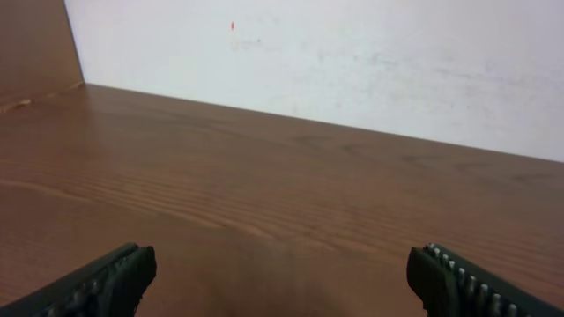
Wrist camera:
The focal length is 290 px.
measured depth of the surface at (64, 40): 23.3 in
distance between the surface at (95, 304) and the surface at (221, 61): 22.8 in
distance the surface at (278, 173) to the surface at (369, 198): 5.5 in
the surface at (333, 18) z-depth: 20.5 in
depth offset the surface at (221, 61) relative to the surface at (95, 304): 20.6 in
